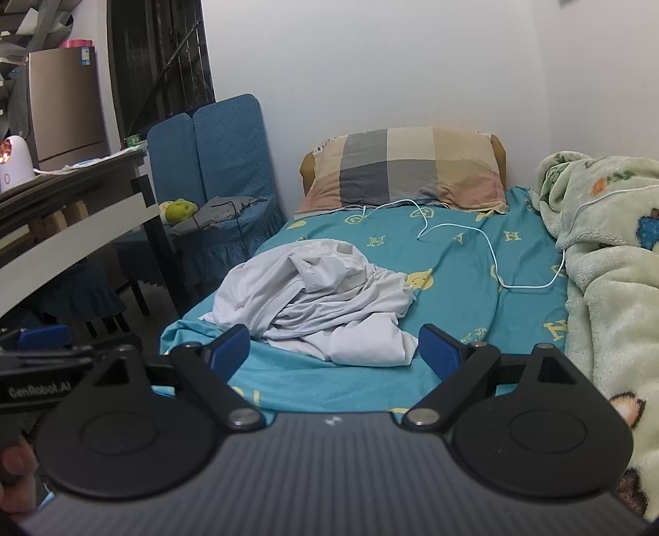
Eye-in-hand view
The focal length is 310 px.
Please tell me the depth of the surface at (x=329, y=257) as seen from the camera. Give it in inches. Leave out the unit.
18.6

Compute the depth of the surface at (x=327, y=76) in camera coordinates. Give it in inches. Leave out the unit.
46.0

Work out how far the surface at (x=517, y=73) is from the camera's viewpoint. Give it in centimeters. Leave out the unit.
96.4

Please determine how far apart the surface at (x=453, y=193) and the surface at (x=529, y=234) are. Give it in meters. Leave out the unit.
0.320

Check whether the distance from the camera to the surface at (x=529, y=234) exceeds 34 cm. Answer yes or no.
Yes

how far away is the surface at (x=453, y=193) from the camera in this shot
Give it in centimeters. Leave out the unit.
91.3

